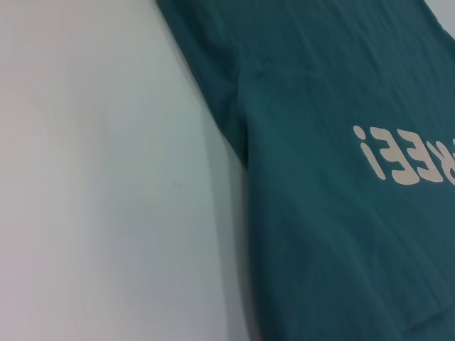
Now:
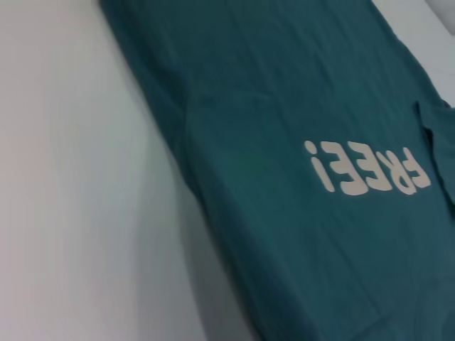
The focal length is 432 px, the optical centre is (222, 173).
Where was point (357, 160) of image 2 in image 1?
[408, 149]
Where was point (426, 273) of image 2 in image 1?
out of view
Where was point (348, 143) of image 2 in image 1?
[398, 130]
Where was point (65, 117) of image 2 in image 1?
[111, 84]
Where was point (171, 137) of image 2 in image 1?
[218, 112]
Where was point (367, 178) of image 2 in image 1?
[418, 168]
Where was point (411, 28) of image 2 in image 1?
[454, 21]
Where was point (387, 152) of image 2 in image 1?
[437, 143]
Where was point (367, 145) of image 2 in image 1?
[417, 135]
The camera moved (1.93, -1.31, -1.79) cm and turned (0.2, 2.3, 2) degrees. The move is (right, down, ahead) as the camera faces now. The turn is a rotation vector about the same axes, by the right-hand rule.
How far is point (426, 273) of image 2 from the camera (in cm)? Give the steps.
Same point in image 1: out of view, so can't triangulate
Depth ≈ 35.3 cm
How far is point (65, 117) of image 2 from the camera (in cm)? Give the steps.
Same point in image 1: (111, 84)
Lens distortion: small
Corrected for the turn = (111, 84) rotated by (-0.2, -2.3, -2) degrees = (89, 89)
Shift in y = 89 - 117 = -28 px
Pixels from centre = 89 - 173 = -84 px
Depth = (focal length × move down - pixels from centre × move ahead) / shift = (432 × (-1.31) - (-84) × (-1.79)) / (-28) = (-565.92 - 150.36) / (-28) = -716.28 / (-28) = 25.6 cm
